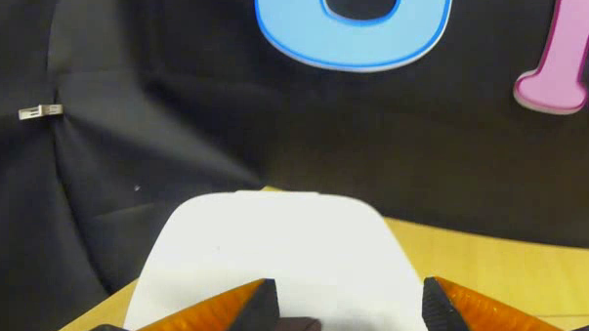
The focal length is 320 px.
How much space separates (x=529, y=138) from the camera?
363mm

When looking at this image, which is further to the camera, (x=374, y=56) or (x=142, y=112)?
(x=142, y=112)

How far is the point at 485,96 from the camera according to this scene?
1.183 feet

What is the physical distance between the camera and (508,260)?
0.456 m

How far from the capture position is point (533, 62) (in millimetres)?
301

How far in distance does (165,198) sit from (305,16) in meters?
0.600

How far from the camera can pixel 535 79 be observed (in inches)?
12.21

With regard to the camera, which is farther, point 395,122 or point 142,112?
point 142,112

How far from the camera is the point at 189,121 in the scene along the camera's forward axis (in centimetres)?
64.4

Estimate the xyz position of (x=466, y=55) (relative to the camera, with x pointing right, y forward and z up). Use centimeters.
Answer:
(22.3, 34.2, 16.5)

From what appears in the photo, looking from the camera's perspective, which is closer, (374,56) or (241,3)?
(374,56)

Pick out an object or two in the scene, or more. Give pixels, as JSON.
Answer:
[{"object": "cooker", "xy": [274, 272]}, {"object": "button", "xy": [299, 327]}]

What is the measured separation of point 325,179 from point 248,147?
16.9 cm

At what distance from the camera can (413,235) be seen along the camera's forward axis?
0.547m

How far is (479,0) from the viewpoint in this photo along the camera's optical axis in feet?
0.959

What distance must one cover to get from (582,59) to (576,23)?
56mm

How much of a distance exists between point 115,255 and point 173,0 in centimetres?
70.2

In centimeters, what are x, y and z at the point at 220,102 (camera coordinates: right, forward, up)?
(-14.4, 57.2, 13.3)
